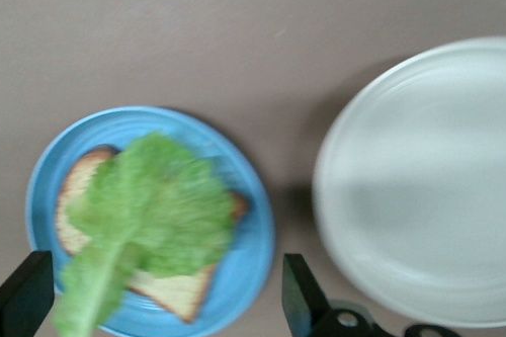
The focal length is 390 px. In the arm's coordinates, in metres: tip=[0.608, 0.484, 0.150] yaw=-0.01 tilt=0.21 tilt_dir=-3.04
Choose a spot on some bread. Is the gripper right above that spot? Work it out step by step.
Bread: pixel (166, 285)
Spot straight below the gripper: (215, 180)
Error right in the image: about -0.040 m
Error up in the image: about -0.089 m
Image right, in the arm's axes = (cos(yaw), sin(yaw)) = (cos(-0.01), sin(-0.01)) = (1.000, -0.010)
Image up, in the arm's axes = (-sin(yaw), cos(yaw)) = (0.010, 1.000)
Move = error right * image right + error up * image up = -0.040 * (1.000, -0.010) + (-0.089) * (0.010, 1.000) = (-0.041, -0.089) m
New position = tip + move = (0.608, 0.484) + (-0.041, -0.089) = (0.567, 0.395) m
Distance to move = sqrt((-0.041)^2 + (-0.089)^2) = 0.098 m
Lined up (within 0.02 m)? 0.098 >= 0.02, so no
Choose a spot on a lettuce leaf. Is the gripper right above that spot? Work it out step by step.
Lettuce leaf: pixel (145, 226)
Spot straight below the gripper: (215, 180)
Error right in the image: about -0.047 m
Error up in the image: about -0.030 m
Image right, in the arm's axes = (cos(yaw), sin(yaw)) = (cos(-0.01), sin(-0.01)) = (1.000, -0.010)
Image up, in the arm's axes = (-sin(yaw), cos(yaw)) = (0.010, 1.000)
Move = error right * image right + error up * image up = -0.047 * (1.000, -0.010) + (-0.030) * (0.010, 1.000) = (-0.047, -0.030) m
New position = tip + move = (0.608, 0.484) + (-0.047, -0.030) = (0.561, 0.454) m
Distance to move = sqrt((-0.047)^2 + (-0.030)^2) = 0.056 m
Lined up (within 0.02 m)? 0.056 >= 0.02, so no
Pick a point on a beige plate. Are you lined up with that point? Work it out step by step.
Beige plate: pixel (422, 180)
Spot straight below the gripper: (215, 180)
Error right in the image: about 0.145 m
Error up in the image: about -0.001 m
Image right, in the arm's axes = (cos(yaw), sin(yaw)) = (cos(-0.01), sin(-0.01)) = (1.000, -0.010)
Image up, in the arm's axes = (-sin(yaw), cos(yaw)) = (0.010, 1.000)
Move = error right * image right + error up * image up = 0.145 * (1.000, -0.010) + (-0.001) * (0.010, 1.000) = (0.145, -0.002) m
New position = tip + move = (0.608, 0.484) + (0.145, -0.002) = (0.753, 0.482) m
Distance to move = sqrt(0.145^2 + (-0.002)^2) = 0.145 m
Lined up (within 0.02 m)? 0.145 >= 0.02, so no
